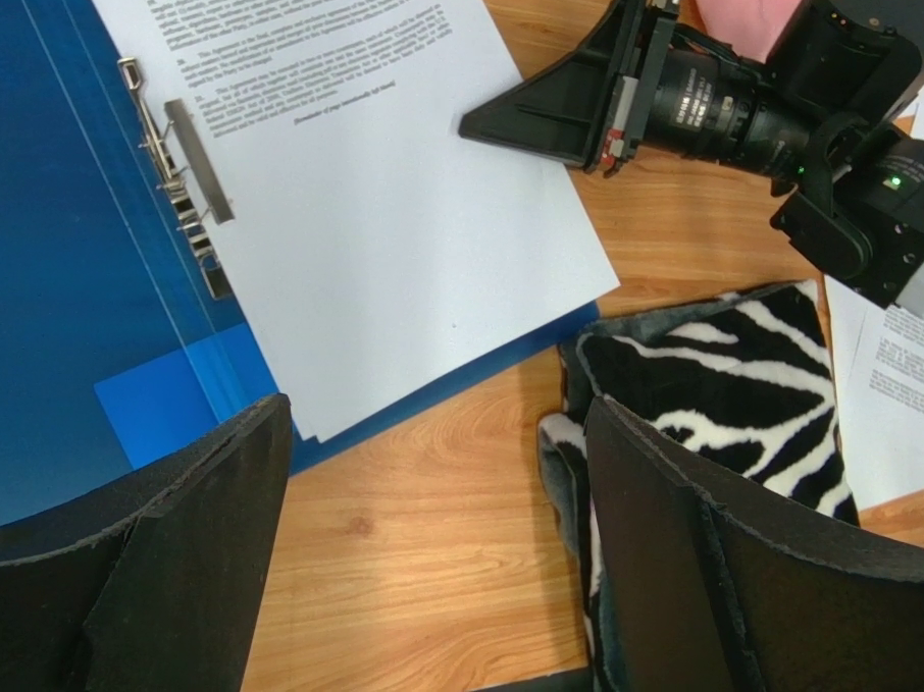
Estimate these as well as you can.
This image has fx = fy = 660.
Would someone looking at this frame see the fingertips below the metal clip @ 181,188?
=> Yes.
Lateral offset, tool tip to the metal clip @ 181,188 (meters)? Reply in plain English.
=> 0.146 m left.
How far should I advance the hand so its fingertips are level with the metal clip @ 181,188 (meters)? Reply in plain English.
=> Looks like 0.214 m.
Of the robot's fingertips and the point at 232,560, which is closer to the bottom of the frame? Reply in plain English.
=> The point at 232,560 is closer to the bottom edge than the robot's fingertips.
